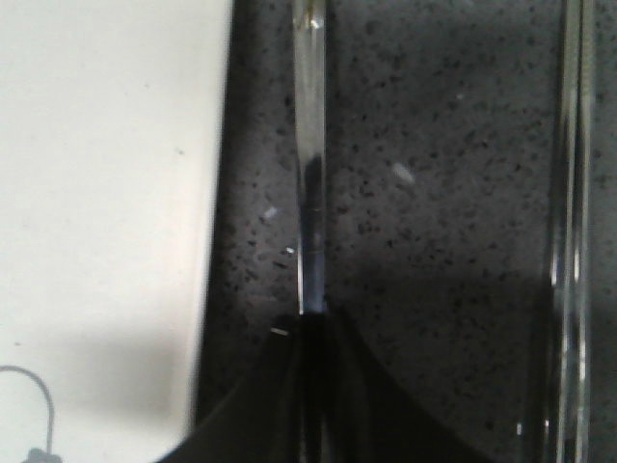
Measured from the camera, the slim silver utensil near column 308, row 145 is 128 millimetres away.
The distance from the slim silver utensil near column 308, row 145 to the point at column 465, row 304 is 61 millimetres.
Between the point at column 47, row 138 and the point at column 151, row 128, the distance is 27 millimetres.
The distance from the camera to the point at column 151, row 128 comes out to 125 millimetres.
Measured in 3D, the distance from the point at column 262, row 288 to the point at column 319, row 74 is 60 millimetres.
